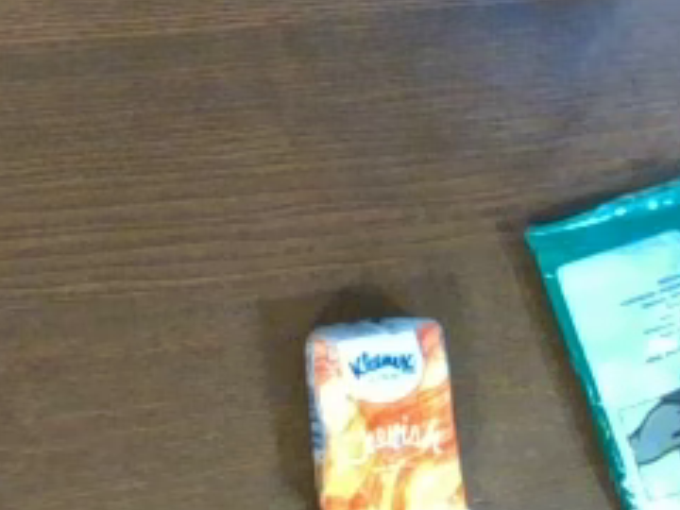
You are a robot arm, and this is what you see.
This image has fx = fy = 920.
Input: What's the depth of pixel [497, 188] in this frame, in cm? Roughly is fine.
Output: Pixel [497, 188] sits 40 cm from the camera.
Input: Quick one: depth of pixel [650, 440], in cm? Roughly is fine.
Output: From where the picture was taken, pixel [650, 440] is about 39 cm away.
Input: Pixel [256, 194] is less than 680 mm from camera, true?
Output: yes
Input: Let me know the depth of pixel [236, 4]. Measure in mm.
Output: Seen from the camera, pixel [236, 4] lies at a depth of 382 mm.
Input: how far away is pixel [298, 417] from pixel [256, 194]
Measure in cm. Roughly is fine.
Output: Measured in 3D, the distance from pixel [256, 194] to pixel [298, 417] is 9 cm.
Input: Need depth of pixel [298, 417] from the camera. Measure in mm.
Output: The camera sees pixel [298, 417] at a depth of 370 mm.
